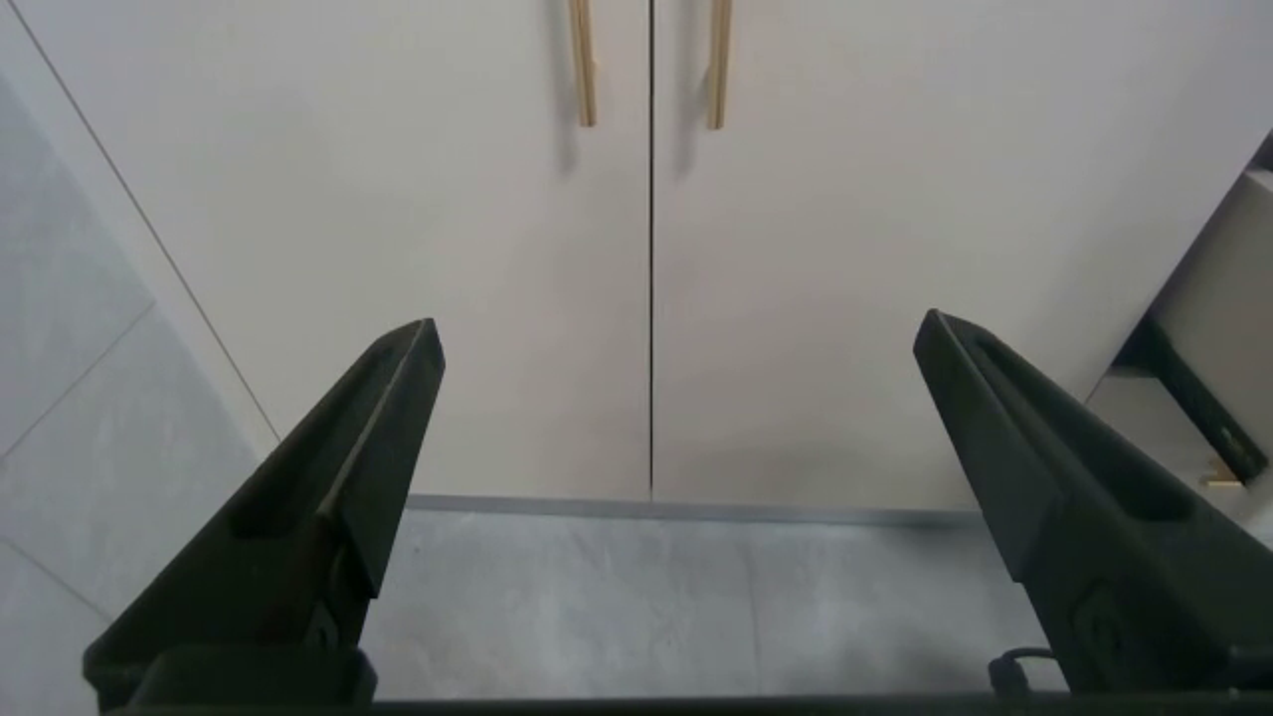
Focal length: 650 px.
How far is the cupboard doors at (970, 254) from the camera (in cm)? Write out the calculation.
Actual span ~ 40.0 cm
Endpoints: (655, 254), (1182, 254)
Span in the image = 1182 - 655 = 527 px
Depth = focal length * actual span / span in the image = 650 * 40.0 / 527 = 49.3 cm
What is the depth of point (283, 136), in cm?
44.5
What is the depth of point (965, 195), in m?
0.46
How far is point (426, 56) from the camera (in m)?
0.41
